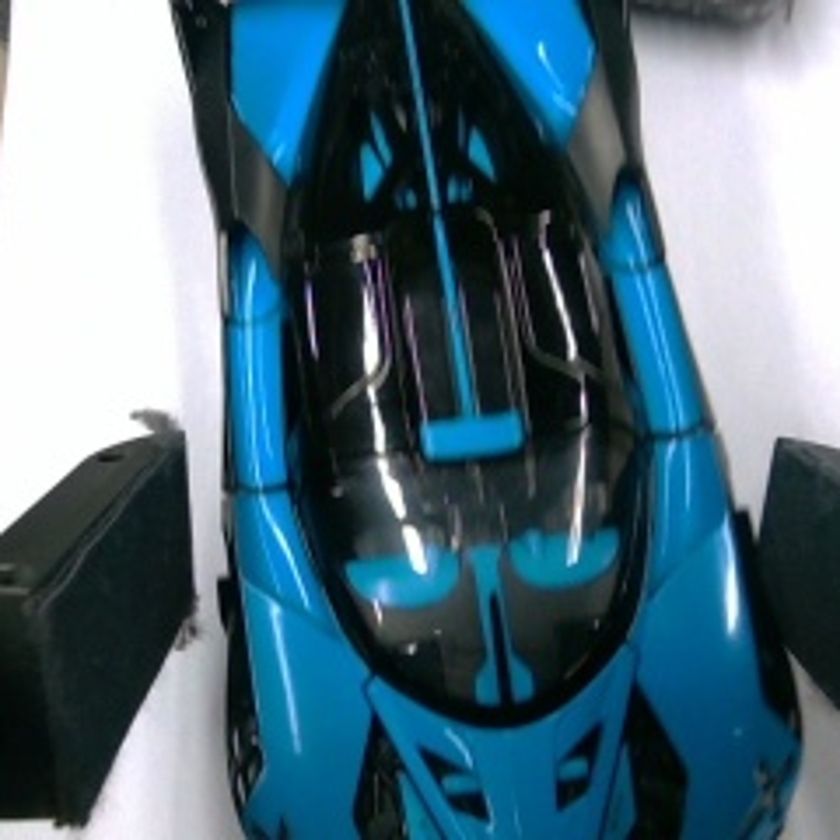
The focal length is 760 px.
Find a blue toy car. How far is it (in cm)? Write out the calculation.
Pixel: (509, 673)
Opposite edges: (230, 435), (702, 402)
Apparent size = sqrt((702 - 230)^2 + (435 - 402)^2) = 473 px
True size ≈ 5.2 cm
Distance = focal length * true size / apparent size = 760 * 5.2 / 473 = 8.4 cm
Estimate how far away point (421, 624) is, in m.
0.081
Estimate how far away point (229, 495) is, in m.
0.085
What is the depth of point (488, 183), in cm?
8.8
